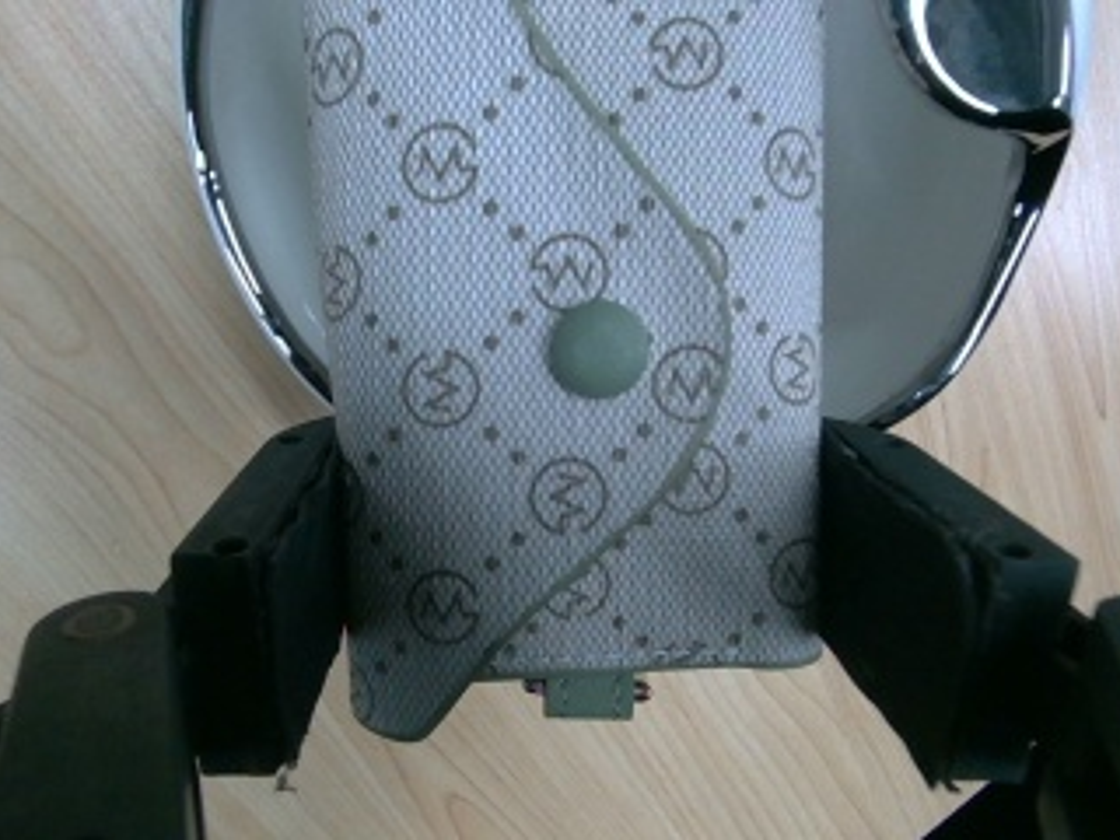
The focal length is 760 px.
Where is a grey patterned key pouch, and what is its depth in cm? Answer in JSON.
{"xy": [568, 166], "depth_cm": 7.8}
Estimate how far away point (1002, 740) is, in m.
0.07
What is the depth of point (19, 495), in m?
0.17
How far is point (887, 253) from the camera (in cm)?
13.1
